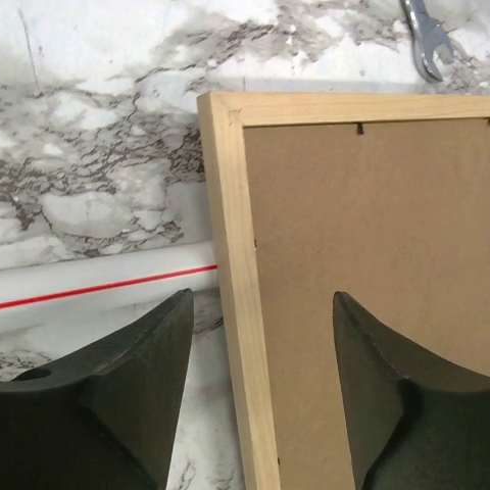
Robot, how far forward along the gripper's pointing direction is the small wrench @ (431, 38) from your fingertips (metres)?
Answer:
Roughly 0.262 metres
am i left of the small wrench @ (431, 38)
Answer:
Yes
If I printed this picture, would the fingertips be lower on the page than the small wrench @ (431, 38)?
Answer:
Yes
